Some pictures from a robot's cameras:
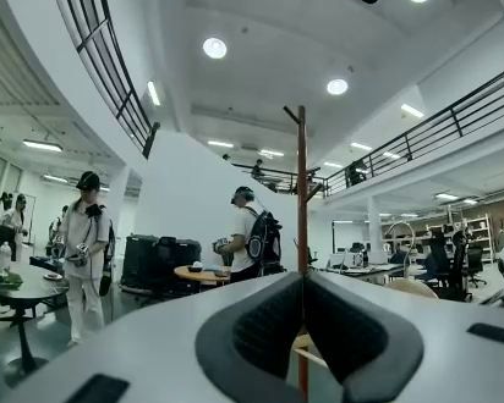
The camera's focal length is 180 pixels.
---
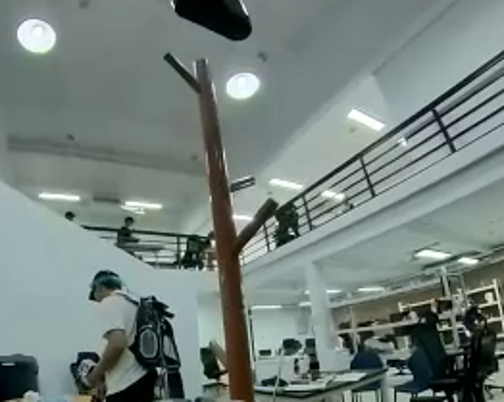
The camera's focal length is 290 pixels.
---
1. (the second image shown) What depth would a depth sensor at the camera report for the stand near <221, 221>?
approx. 0.45 metres
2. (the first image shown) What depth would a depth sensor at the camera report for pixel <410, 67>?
approx. 3.23 metres
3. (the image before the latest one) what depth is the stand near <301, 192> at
approx. 0.66 metres
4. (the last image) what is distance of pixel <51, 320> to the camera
approx. 3.36 metres
